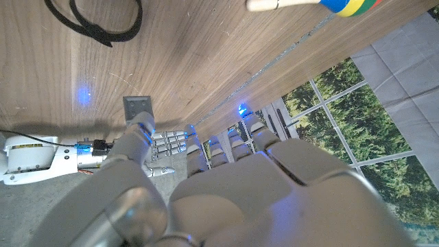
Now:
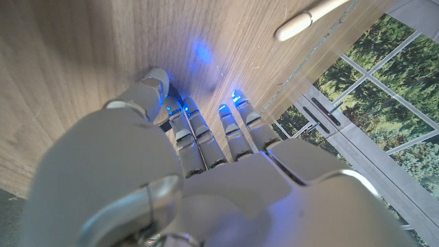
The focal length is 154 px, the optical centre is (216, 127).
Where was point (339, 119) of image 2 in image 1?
[292, 134]
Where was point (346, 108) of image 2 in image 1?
[300, 126]
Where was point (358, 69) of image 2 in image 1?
[318, 96]
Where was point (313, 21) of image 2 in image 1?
[279, 5]
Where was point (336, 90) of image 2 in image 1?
[297, 109]
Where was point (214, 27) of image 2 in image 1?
out of view
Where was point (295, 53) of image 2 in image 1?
[266, 44]
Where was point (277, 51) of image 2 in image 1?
[248, 26]
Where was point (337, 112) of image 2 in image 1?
[292, 128]
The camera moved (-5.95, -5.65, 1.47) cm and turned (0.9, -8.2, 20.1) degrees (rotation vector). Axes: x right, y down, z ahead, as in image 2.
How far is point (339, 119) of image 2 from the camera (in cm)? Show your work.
Same point in image 1: (292, 134)
Lens distortion: small
Corrected for the turn = (292, 134) rotated by (-0.9, 8.2, -20.1) degrees = (319, 104)
Parallax in x = 319 - 339 = -20 px
Pixels from centre = 319 - 216 = 103 px
Depth = (focal length * move right - pixels from centre * move ahead) / parallax = (154 * (-5.95) - 103 * 1.47) / (-20) = (-916.3 - 151.41) / (-20) = -1067.71 / (-20) = 53.4 cm
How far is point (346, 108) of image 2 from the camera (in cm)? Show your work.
Same point in image 1: (300, 126)
Lens distortion: small
Corrected for the turn = (300, 126) rotated by (-0.9, 8.2, -20.1) degrees = (325, 93)
Parallax in x = 325 - 346 = -21 px
Pixels from centre = 325 - 216 = 109 px
Depth = (focal length * move right - pixels from centre * move ahead) / parallax = (154 * (-5.95) - 109 * 1.47) / (-21) = (-916.3 - 160.23) / (-21) = -1076.53 / (-21) = 51.3 cm
